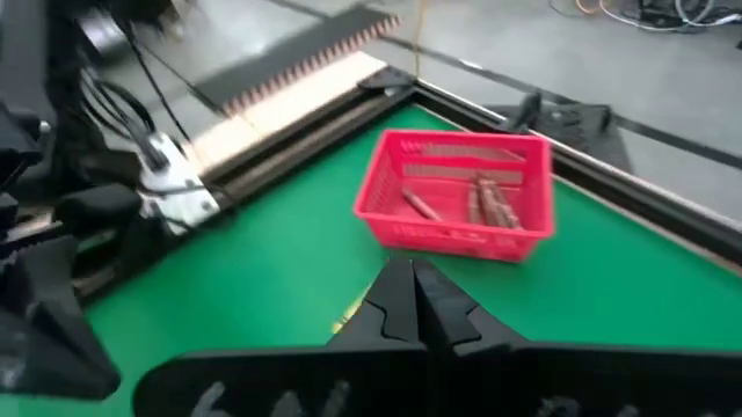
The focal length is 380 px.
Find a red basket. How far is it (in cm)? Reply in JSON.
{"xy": [458, 191], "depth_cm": 38.1}
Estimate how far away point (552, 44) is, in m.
2.152
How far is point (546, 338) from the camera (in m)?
0.281
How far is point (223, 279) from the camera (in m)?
0.357
